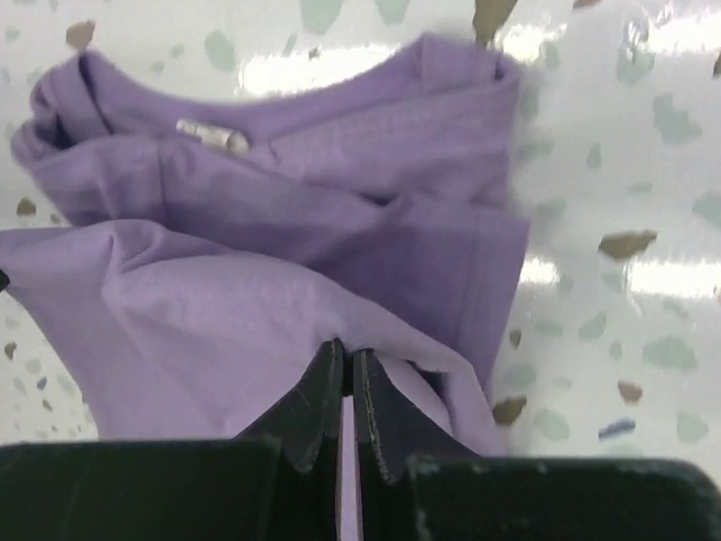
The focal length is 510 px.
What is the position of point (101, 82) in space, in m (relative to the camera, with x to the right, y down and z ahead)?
(-0.128, -0.092, 0.252)

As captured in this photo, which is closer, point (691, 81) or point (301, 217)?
point (691, 81)

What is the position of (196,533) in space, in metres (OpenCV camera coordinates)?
(-0.010, 0.016, 0.029)

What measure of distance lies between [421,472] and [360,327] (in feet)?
0.369

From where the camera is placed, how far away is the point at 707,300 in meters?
0.193

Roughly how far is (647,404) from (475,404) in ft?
0.255

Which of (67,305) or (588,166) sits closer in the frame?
(588,166)

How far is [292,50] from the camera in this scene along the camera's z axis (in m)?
0.217

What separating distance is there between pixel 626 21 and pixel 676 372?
134 millimetres

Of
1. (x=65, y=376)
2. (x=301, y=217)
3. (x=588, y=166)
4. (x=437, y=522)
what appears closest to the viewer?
(x=437, y=522)

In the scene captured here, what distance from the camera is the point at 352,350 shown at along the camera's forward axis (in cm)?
13.6

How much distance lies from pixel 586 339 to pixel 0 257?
0.251m

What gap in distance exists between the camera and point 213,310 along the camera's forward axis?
166 millimetres

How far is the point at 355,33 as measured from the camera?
20.5 centimetres

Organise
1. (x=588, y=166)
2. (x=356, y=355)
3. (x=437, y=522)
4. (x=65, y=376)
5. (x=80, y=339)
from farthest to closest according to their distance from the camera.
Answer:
(x=65, y=376) > (x=80, y=339) > (x=588, y=166) > (x=356, y=355) > (x=437, y=522)

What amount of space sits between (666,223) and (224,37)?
0.639 ft

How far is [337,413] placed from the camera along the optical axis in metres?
0.091

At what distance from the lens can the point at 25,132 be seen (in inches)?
9.89

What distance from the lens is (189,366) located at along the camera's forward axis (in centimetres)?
22.6

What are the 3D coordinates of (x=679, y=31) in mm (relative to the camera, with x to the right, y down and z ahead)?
(104, -77, 169)

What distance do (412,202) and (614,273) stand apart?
0.084 metres

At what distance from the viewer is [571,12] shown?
17.8cm

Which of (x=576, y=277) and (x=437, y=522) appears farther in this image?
(x=576, y=277)
